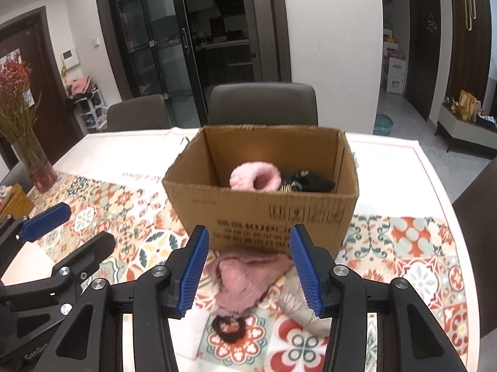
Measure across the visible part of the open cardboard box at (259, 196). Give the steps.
Actual span: about 19.0 cm
Endpoints: (257, 249), (263, 125)
Apparent span = sqrt((263 - 257)^2 + (249 - 125)^2) = 124 px
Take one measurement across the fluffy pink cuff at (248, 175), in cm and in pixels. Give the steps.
Actual span: about 8.4 cm
Endpoints: (230, 175), (281, 177)
Apparent span = sqrt((281 - 230)^2 + (177 - 175)^2) = 51 px
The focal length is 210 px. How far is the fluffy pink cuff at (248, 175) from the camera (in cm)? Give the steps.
Depth = focal length * actual span / apparent span = 210 * 8.4 / 51 = 34.6 cm
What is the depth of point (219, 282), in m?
0.30
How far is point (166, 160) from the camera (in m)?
0.58
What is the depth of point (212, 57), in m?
3.16
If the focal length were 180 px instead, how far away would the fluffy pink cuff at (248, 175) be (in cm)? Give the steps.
Depth = focal length * actual span / apparent span = 180 * 8.4 / 51 = 29.6 cm
